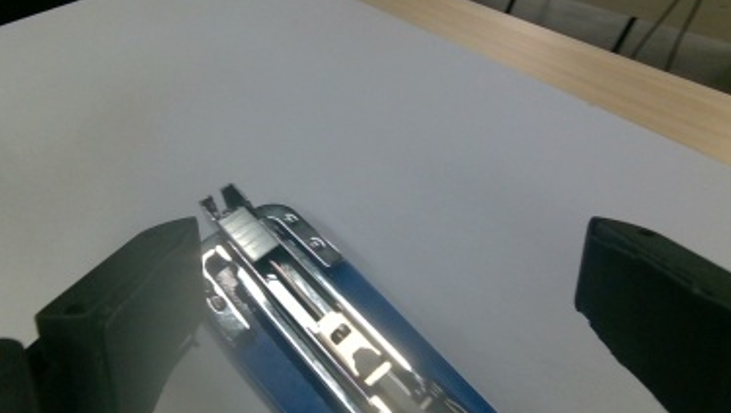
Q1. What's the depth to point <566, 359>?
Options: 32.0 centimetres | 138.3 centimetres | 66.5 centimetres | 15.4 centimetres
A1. 15.4 centimetres

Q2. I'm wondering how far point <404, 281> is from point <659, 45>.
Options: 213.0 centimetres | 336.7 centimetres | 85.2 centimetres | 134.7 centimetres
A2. 134.7 centimetres

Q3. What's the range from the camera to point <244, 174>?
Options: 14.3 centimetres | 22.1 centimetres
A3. 22.1 centimetres

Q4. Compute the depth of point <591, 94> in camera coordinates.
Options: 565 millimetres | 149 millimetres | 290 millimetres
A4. 290 millimetres

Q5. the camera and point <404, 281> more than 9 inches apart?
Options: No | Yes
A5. No

